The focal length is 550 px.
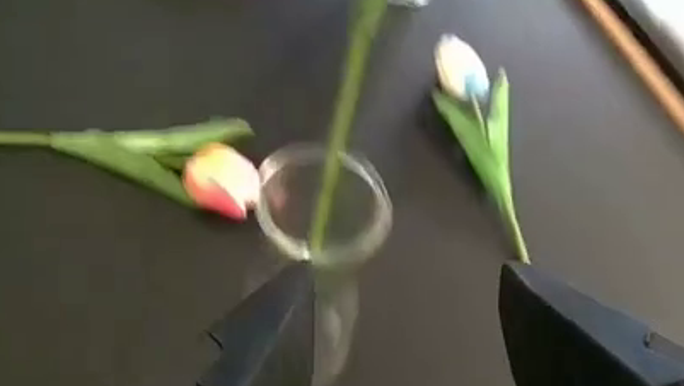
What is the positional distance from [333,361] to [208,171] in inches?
4.93

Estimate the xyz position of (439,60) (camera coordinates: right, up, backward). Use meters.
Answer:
(0.074, 0.100, -0.415)

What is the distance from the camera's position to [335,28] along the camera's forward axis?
0.448 meters

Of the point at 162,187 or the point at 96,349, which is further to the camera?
the point at 162,187

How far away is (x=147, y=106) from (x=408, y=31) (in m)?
0.216

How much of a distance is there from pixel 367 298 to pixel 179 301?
10.5 cm

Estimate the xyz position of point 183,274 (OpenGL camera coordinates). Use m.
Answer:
(-0.089, -0.046, -0.318)

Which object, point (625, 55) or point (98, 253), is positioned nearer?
point (98, 253)

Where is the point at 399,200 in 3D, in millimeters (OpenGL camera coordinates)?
(39, -5, -365)

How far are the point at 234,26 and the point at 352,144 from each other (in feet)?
0.458

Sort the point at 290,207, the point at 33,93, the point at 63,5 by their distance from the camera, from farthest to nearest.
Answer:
the point at 63,5 → the point at 33,93 → the point at 290,207

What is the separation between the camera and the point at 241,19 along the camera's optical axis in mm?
440

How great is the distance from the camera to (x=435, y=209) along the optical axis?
365 millimetres

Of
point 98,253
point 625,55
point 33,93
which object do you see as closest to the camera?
point 98,253

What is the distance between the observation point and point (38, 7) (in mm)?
417

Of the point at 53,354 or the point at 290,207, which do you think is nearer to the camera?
the point at 290,207

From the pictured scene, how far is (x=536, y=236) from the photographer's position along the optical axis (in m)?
0.364

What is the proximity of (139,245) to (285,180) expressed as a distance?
0.161m

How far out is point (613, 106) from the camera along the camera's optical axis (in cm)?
44.4

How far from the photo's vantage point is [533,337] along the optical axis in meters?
0.088

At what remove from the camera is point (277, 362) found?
0.075 metres

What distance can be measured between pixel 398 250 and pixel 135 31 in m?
0.254

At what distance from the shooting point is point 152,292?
12.24 inches
